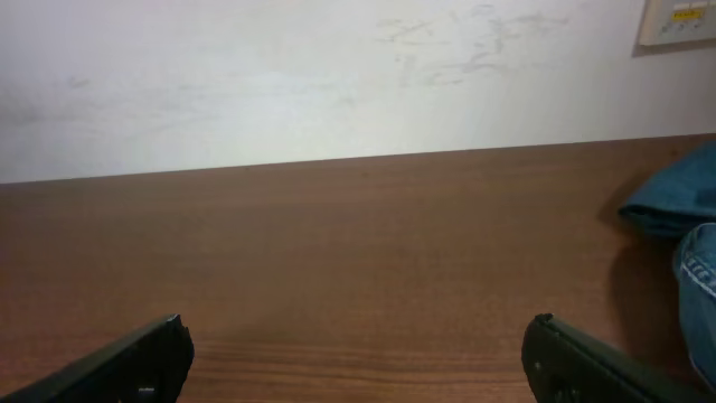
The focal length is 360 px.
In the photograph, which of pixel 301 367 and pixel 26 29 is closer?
pixel 301 367

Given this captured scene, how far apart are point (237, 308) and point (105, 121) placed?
0.497m

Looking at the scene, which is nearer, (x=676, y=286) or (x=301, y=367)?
(x=301, y=367)

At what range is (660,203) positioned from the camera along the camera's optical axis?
0.337 metres

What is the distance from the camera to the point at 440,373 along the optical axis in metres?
0.264

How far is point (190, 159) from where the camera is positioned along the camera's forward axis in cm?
65.8

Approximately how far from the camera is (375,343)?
0.962ft

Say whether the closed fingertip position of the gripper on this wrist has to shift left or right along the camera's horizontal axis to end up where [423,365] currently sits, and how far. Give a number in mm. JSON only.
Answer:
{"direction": "right", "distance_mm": 52}

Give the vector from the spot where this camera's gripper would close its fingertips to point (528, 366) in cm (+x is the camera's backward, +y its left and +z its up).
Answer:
(0.1, -4.5, -0.8)

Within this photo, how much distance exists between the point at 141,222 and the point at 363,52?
40.7 cm

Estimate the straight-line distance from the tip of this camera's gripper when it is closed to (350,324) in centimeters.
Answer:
23.0

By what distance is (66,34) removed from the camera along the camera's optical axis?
565mm

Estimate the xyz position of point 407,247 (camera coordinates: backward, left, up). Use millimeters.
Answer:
(-398, -58, -52)

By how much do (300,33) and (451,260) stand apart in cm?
39.6

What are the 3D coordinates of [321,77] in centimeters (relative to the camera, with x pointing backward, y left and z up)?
(-56.9, 5.2, 19.2)

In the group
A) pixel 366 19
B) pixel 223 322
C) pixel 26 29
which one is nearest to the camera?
pixel 223 322

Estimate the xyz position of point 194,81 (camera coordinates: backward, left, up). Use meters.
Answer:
(-0.586, 0.261, 0.193)

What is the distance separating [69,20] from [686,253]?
0.809 m

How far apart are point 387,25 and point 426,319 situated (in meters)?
0.417

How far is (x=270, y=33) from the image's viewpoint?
0.542m

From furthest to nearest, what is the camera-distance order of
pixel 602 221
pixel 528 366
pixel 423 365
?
pixel 602 221, pixel 423 365, pixel 528 366

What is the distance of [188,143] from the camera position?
643mm

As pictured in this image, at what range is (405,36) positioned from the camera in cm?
53.1

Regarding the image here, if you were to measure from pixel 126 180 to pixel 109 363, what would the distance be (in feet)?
2.279

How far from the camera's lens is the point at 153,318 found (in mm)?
346

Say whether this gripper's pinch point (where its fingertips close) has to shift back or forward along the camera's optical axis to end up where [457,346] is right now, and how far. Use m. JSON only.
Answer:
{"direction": "forward", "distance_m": 0.187}

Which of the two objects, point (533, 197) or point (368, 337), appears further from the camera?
point (533, 197)
